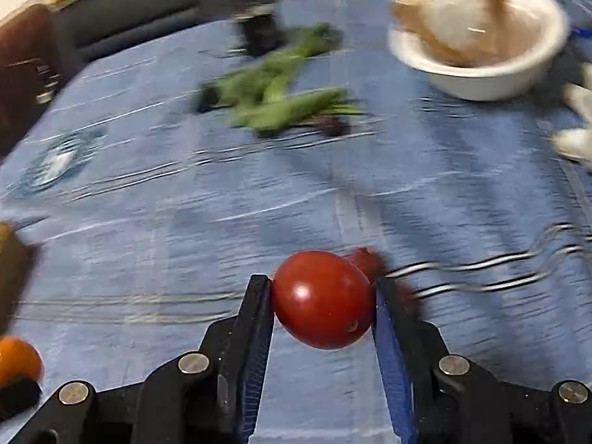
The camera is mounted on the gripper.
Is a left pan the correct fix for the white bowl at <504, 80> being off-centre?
no
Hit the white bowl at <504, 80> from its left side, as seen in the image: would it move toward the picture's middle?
no
